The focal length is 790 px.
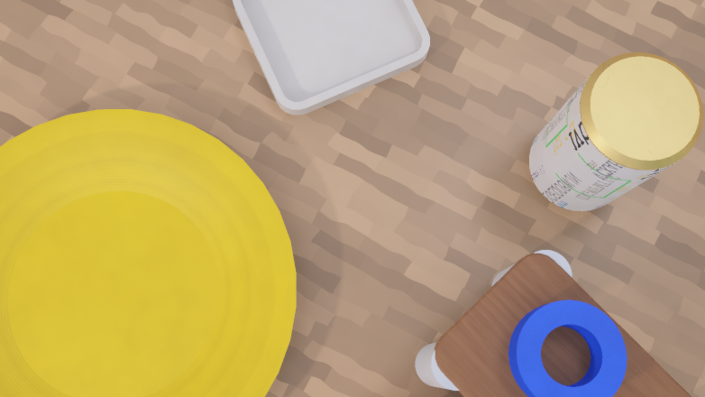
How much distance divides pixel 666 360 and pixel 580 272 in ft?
0.26

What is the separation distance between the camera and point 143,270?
51.7 centimetres

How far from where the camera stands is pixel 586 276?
1.732 ft

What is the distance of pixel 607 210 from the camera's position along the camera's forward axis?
53.7 cm

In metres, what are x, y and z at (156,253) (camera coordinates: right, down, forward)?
(-0.130, 0.036, 0.520)

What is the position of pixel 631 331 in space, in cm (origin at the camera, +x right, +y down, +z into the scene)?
(18.2, 8.7, 52.1)

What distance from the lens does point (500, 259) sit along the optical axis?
1.735 ft

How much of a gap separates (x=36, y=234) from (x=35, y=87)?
10.4 centimetres

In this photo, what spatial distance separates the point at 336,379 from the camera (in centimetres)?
51.0

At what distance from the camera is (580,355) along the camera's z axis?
1.415 feet

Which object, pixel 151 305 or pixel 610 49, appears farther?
pixel 610 49

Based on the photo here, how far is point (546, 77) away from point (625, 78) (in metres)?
0.13

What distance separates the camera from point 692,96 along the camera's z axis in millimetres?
426

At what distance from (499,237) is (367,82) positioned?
0.14 m

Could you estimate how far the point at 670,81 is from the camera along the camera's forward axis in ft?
1.40

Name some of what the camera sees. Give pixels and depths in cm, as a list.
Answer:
- can [617, 132]: 42.1 cm
- plate [108, 282]: 51.5 cm
- tray [329, 35]: 55.6 cm
